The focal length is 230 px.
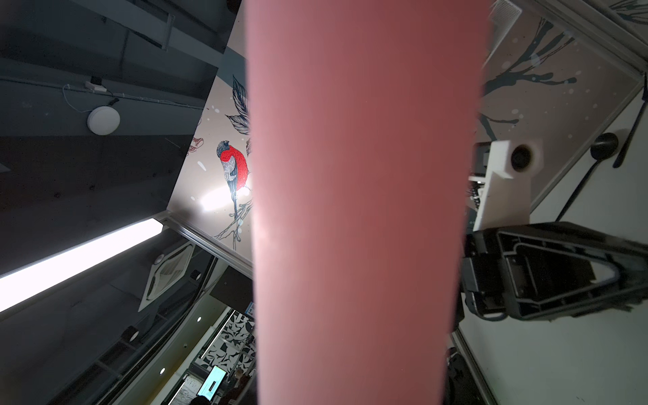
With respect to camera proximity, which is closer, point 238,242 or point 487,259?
point 487,259

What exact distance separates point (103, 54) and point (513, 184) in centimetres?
313.5

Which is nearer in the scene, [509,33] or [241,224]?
[509,33]

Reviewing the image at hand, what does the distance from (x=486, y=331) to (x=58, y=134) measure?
272.2cm

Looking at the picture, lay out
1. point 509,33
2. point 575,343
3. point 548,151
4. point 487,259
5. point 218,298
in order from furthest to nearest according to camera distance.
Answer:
point 218,298 > point 548,151 > point 509,33 > point 575,343 > point 487,259

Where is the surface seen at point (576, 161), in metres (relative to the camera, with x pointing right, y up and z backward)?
(0.619, 0.087, -0.557)

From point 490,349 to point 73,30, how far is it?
3.147 metres

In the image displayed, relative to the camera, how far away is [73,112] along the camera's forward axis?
66.87 inches

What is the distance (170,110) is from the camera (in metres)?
2.472

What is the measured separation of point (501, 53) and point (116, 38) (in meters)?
3.014

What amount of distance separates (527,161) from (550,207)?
1.615 ft

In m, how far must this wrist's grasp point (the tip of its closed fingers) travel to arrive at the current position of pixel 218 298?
0.976

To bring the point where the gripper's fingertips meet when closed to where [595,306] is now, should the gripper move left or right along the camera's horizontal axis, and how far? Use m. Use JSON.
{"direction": "right", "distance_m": 0.166}

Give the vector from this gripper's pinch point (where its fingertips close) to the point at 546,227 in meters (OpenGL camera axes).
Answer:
(0.177, 0.030, -0.087)

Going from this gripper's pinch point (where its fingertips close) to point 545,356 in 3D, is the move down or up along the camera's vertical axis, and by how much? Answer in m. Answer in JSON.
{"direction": "down", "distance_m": 0.207}

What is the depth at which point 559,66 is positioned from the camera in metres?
0.566

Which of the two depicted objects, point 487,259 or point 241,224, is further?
point 241,224

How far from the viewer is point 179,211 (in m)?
0.821

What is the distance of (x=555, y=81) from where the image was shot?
574mm

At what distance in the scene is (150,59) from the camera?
2474mm

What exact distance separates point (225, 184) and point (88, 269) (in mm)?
386

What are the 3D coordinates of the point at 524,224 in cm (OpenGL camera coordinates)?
(18.1, -2.1, -20.5)

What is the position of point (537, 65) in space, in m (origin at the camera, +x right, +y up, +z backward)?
(0.536, 0.317, -0.572)

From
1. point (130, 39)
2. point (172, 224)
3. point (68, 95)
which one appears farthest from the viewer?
point (130, 39)

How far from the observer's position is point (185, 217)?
824 millimetres

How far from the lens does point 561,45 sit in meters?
0.555

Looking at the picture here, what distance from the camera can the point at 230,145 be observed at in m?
0.744
